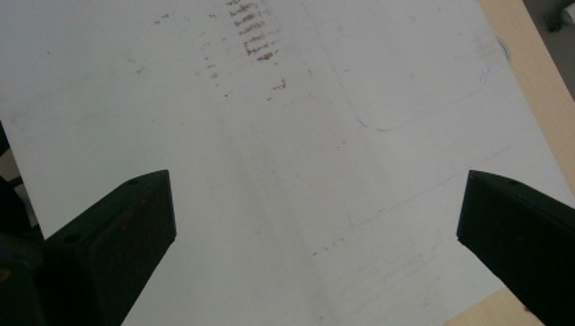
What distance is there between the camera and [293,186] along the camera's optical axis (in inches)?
11.17

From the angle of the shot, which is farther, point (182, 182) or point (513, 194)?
point (182, 182)

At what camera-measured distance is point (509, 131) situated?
332 millimetres

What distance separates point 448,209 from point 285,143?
0.603 feet

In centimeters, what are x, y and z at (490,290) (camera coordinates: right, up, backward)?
(21.0, -13.2, -30.3)

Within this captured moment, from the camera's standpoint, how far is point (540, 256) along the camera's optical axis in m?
0.07

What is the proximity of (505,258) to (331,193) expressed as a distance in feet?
0.69

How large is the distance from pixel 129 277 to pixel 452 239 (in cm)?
31.8

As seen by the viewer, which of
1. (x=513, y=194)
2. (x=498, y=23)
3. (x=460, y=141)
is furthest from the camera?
(x=498, y=23)

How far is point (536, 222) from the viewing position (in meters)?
0.07

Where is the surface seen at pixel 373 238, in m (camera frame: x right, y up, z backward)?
(0.085, -0.075, -0.290)

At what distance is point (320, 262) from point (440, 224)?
132 millimetres

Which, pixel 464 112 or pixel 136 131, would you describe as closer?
pixel 136 131

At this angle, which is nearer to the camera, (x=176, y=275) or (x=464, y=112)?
(x=176, y=275)

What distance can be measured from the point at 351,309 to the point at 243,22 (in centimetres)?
30.0

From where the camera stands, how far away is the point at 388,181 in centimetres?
30.0

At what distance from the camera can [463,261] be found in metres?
0.30

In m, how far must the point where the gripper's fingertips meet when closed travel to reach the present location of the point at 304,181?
0.17

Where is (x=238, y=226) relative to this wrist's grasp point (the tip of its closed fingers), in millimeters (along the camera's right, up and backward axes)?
(-54, -52, -159)

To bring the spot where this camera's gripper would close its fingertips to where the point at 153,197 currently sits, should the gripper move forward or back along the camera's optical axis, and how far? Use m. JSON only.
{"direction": "back", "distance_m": 0.032}

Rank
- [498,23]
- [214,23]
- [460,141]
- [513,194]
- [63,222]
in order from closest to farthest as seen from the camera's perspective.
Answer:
[513,194]
[63,222]
[214,23]
[460,141]
[498,23]

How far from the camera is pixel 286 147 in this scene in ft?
0.94

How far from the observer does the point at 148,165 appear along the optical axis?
0.27 m

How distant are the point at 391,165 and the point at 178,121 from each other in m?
0.21

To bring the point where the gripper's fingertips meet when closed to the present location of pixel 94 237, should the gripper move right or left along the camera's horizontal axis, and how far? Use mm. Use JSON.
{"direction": "left", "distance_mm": 47}

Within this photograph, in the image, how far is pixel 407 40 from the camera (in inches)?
12.79

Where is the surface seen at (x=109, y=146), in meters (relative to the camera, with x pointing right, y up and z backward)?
(-0.160, 0.015, -0.263)
